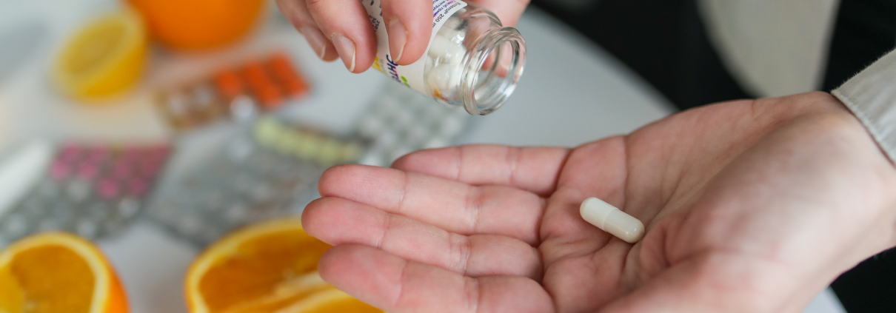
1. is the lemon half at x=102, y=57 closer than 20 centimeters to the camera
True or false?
False
